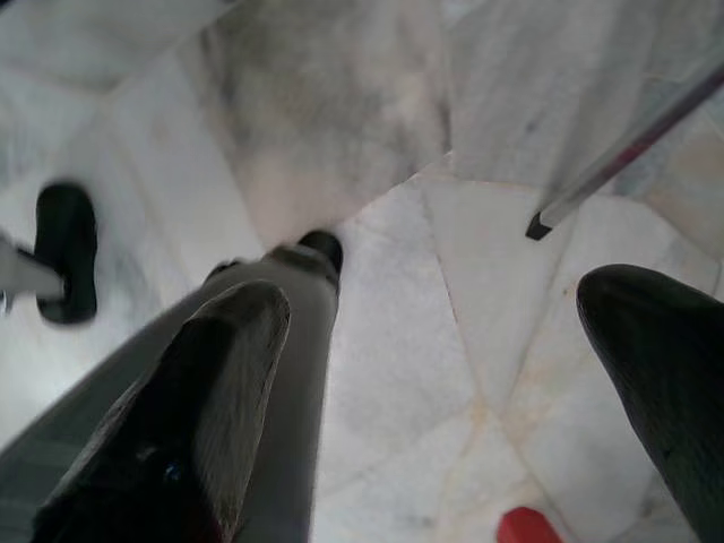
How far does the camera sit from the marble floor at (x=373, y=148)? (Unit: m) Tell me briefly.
The camera is 0.582 meters from the marble floor at (x=373, y=148).

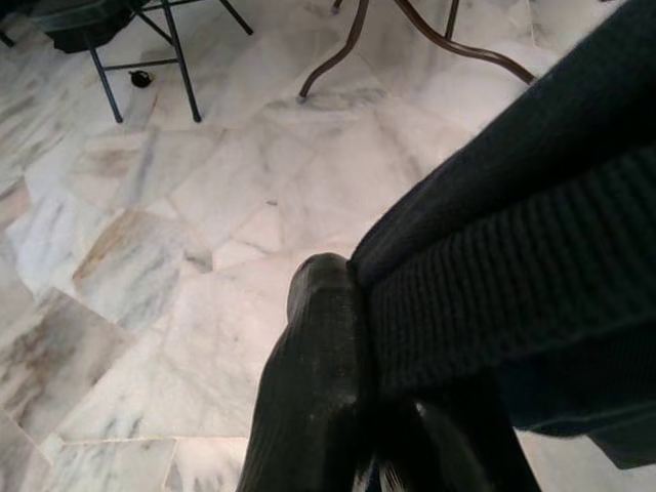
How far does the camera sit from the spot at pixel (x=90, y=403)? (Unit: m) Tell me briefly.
The camera is 0.888 meters from the spot at pixel (x=90, y=403).

